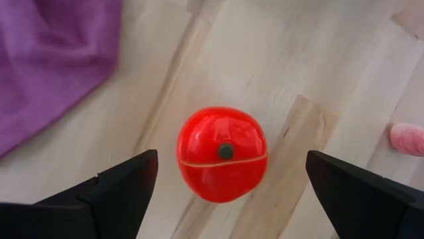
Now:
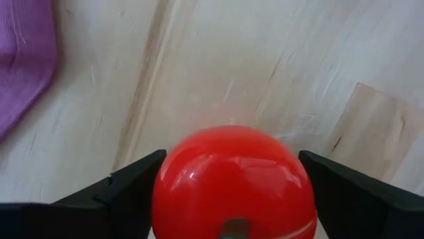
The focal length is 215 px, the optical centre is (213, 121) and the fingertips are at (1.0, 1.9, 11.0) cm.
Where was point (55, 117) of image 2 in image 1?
[103, 103]
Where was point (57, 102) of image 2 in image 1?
[105, 93]
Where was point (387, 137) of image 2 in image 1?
[316, 130]
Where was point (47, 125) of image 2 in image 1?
[95, 107]
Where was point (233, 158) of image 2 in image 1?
[225, 117]
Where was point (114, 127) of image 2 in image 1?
[142, 112]
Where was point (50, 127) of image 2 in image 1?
[98, 109]
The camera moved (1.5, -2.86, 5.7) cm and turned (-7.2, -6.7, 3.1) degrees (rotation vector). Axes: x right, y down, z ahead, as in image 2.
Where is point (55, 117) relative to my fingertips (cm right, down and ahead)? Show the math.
Match in image 1: (103, 103)
Lens distortion: small
With the camera's turn undone = (103, 103) rotated by (7.2, 6.7, -3.1) degrees = (130, 82)
Parallax in x = 130 − 55 = 75 px
Pixels from centre = 130 − 213 = -83 px
Depth = (focal length × move right − pixels from centre × move ahead) ÷ parallax = (215 × 1.5 − (-83) × 5.7) ÷ 75 = (322.5 − (-473.1)) ÷ 75 = 795.6 ÷ 75 = 10.6 cm
Right of the camera = (x − centre x) × depth ÷ focal length = (55 − 213) × 10.6 ÷ 215 = -7.8 cm
Down from the camera = (y − centre y) × depth ÷ focal length = (117 − 121) × 10.6 ÷ 215 = -0.2 cm
From the fingertips = (right, down, depth) − fingertips = (-7.8, -0.2, 10.6) − (1.0, 1.9, 11.0) = (-8.8, -2.1, -0.4) cm
Between the fingers? no
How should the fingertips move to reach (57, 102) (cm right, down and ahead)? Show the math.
Match in image 1: (105, 93)
Lens distortion: small
With the camera's turn undone = (105, 93) rotated by (7.2, 6.7, -3.1) degrees = (131, 72)
Parallax in x = 131 − 57 = 74 px
Pixels from centre = 131 − 213 = -82 px
Depth = (focal length × move right − pixels from centre × move ahead) ÷ parallax = (215 × 1.5 − (-82) × 5.7) ÷ 74 = (322.5 − (-467.4)) ÷ 74 = 789.9 ÷ 74 = 10.7 cm
Right of the camera = (x − centre x) × depth ÷ focal length = (57 − 213) × 10.7 ÷ 215 = -7.8 cm
Down from the camera = (y − centre y) × depth ÷ focal length = (102 − 121) × 10.7 ÷ 215 = -0.9 cm
From the fingertips = (right, down, depth) − fingertips = (-7.8, -0.9, 10.7) − (1.0, 1.9, 11.0) = (-8.8, -2.8, -0.3) cm
Between the fingers? no
